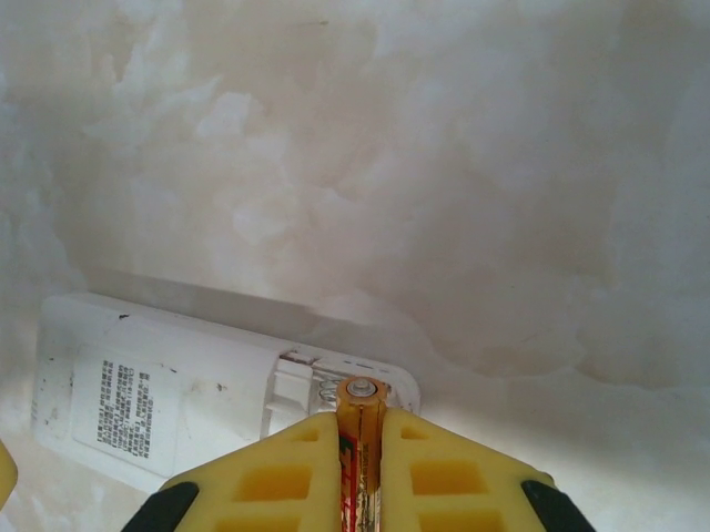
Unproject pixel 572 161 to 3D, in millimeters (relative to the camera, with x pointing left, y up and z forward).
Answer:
(-52, 26, 103)

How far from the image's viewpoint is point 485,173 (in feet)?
0.361

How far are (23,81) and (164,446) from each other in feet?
0.492

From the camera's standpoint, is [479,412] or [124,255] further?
[124,255]

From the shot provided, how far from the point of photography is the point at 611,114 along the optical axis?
10.0 cm

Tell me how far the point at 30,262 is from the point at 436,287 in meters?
0.156

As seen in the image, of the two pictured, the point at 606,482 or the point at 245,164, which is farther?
the point at 245,164

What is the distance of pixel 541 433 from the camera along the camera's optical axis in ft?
0.348

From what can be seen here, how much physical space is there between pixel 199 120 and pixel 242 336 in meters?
0.071

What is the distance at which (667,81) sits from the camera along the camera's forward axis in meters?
0.097

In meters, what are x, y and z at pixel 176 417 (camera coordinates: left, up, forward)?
(0.050, -0.041, 0.121)

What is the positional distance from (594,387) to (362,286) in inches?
2.45

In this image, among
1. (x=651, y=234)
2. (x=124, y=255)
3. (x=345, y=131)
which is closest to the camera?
(x=651, y=234)

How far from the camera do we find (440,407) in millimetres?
114

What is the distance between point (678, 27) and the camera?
96 mm

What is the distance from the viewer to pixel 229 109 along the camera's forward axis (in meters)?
0.135

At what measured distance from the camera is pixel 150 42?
146 millimetres

